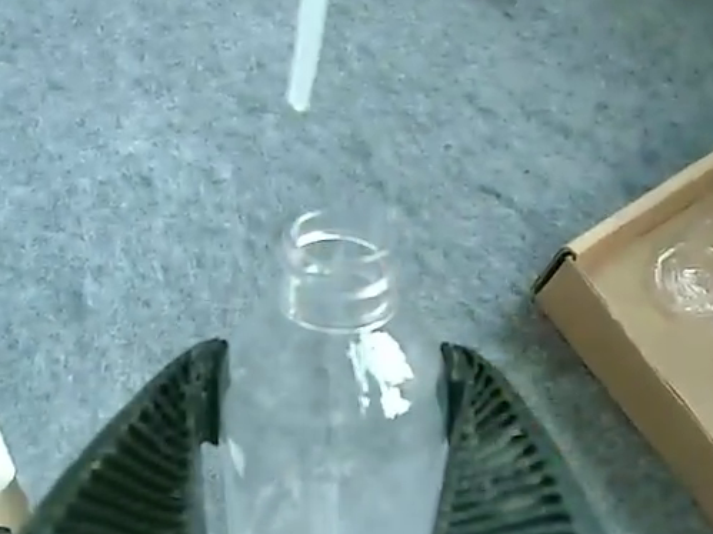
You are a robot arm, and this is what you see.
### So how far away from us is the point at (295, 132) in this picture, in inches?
11.6 inches

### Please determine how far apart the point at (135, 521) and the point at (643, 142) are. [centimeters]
29.4 centimeters

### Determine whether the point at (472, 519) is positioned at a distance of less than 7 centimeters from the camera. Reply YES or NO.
NO

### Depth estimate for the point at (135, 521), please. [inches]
3.2 inches

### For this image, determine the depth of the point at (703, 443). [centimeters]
21.2 centimeters

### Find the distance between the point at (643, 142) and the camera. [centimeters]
30.7 centimeters

